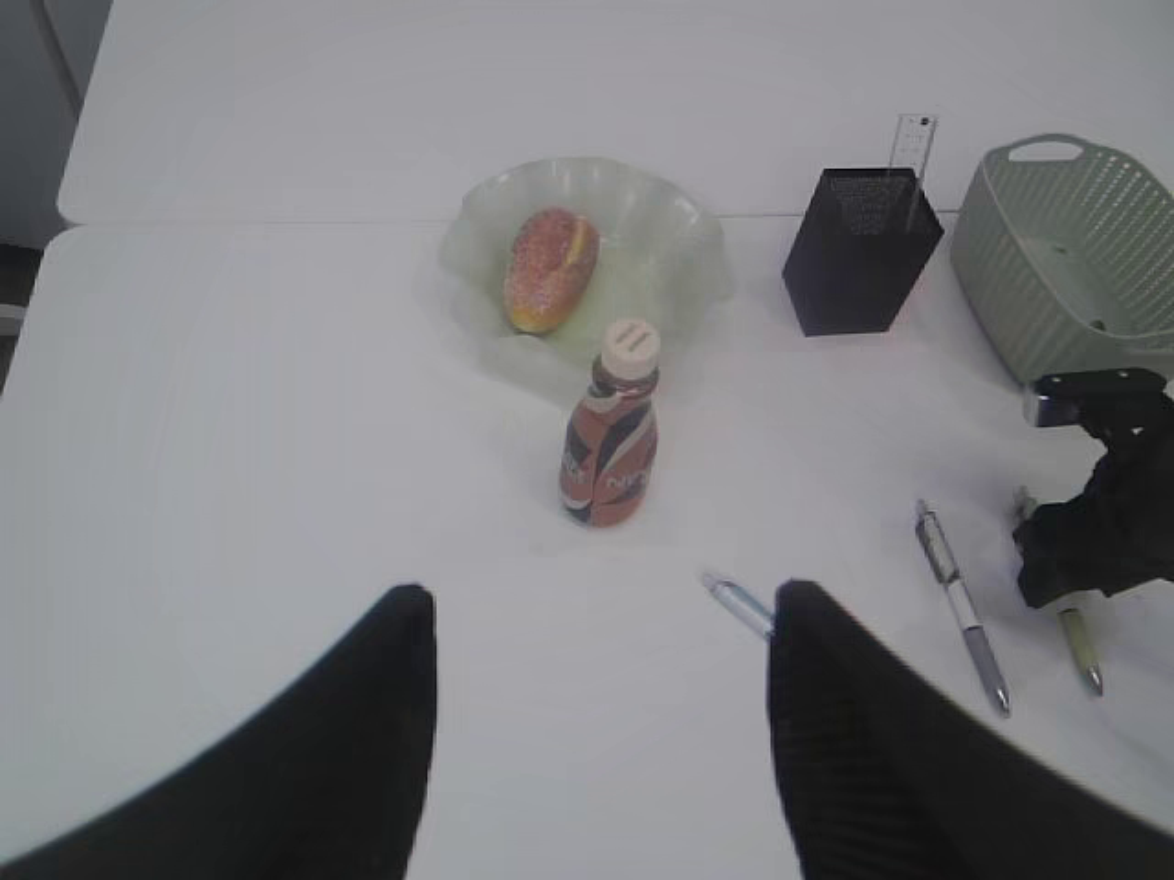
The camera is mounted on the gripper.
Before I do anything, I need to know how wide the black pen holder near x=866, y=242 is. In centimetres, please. 9.2 centimetres
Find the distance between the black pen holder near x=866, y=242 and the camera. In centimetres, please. 63.4 centimetres
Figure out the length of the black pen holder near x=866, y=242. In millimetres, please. 130 millimetres
